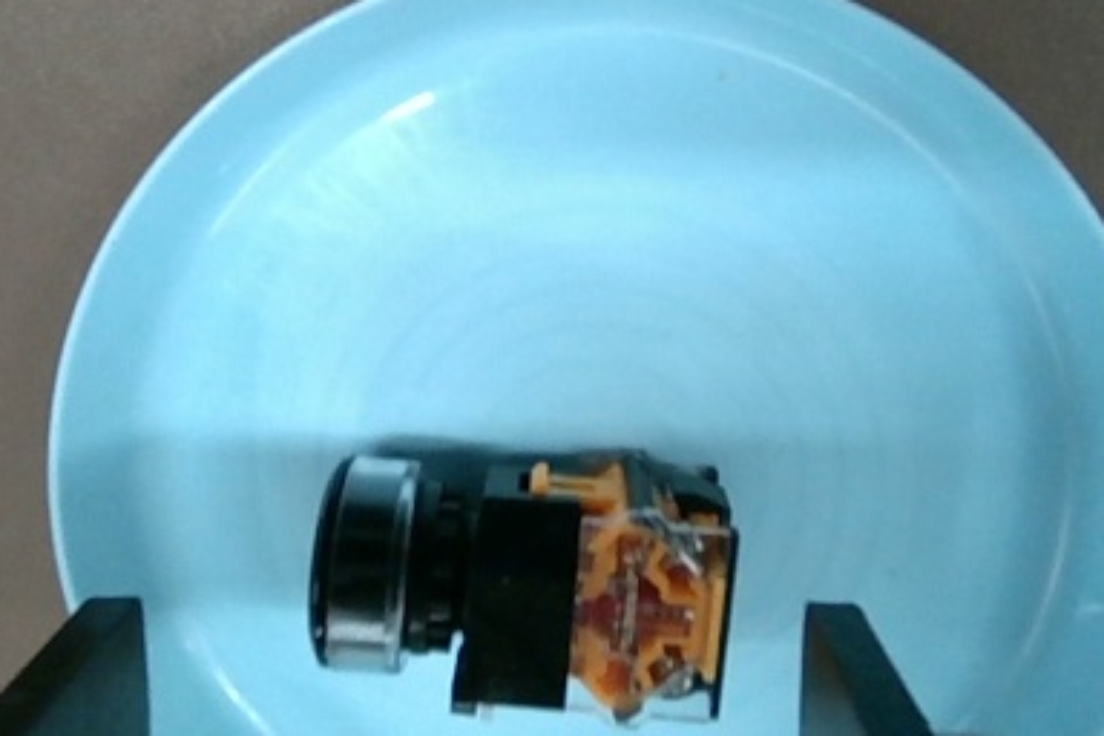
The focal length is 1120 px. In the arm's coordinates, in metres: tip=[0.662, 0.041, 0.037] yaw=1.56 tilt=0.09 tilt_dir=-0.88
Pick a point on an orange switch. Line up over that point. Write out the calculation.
Orange switch: pixel (530, 585)
Going straight down, the gripper lands at: (483, 625)
Offset right in the image ~ 0.008 m
Offset up in the image ~ 0.006 m
Image right, in the arm's axes = (cos(yaw), sin(yaw)) = (cos(1.56), sin(1.56)) = (0.011, 1.000)
Image up, in the arm's axes = (-sin(yaw), cos(yaw)) = (-1.000, 0.011)
Move = offset right * image right + offset up * image up = 0.008 * (0.011, 1.000) + 0.006 * (-1.000, 0.011) = (-0.006, 0.008) m
New position = tip + move = (0.662, 0.041) + (-0.006, 0.008) = (0.656, 0.049) m
Distance to move = sqrt((-0.006)**2 + 0.008**2) = 0.010 m
Lined up before moving (within 0.02 m)? 0.010 < 0.02, so yes
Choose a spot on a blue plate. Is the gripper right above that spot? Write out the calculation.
Blue plate: pixel (608, 202)
Going straight down, the gripper lands at: (483, 625)
Offset right in the image ~ 0.020 m
Offset up in the image ~ 0.064 m
Image right, in the arm's axes = (cos(yaw), sin(yaw)) = (cos(1.56), sin(1.56)) = (0.011, 1.000)
Image up, in the arm's axes = (-sin(yaw), cos(yaw)) = (-1.000, 0.011)
Move = offset right * image right + offset up * image up = 0.020 * (0.011, 1.000) + 0.064 * (-1.000, 0.011) = (-0.064, 0.021) m
New position = tip + move = (0.662, 0.041) + (-0.064, 0.021) = (0.598, 0.062) m
Distance to move = sqrt((-0.064)**2 + 0.021**2) = 0.067 m
Lined up (within 0.02 m)? 0.067 >= 0.02, so no
